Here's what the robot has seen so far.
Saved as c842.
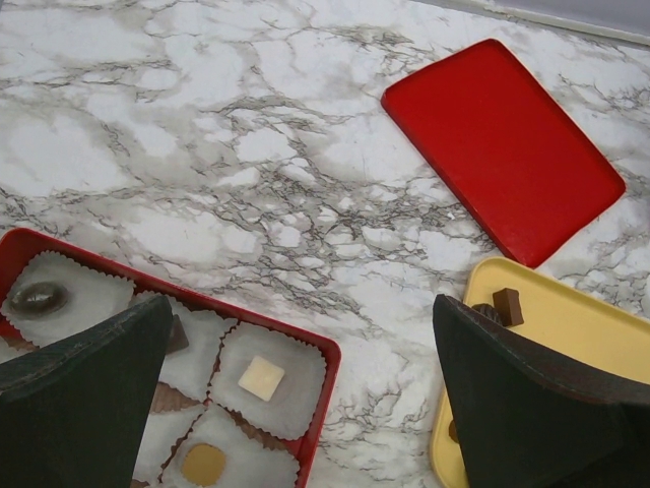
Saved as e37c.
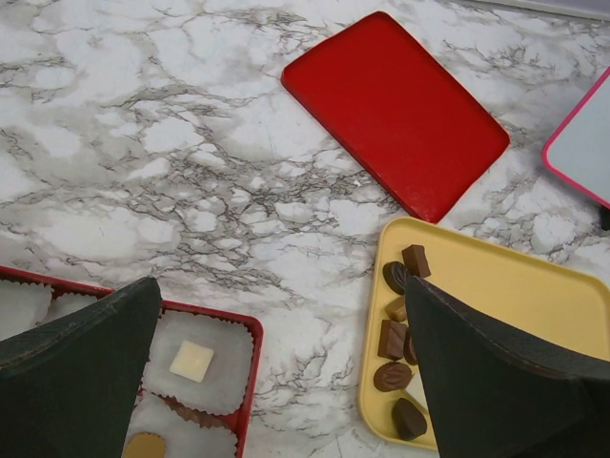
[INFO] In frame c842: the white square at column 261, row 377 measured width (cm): 2.7
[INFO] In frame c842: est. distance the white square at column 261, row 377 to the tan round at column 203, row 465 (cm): 7.1
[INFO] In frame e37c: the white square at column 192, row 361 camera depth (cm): 32.9
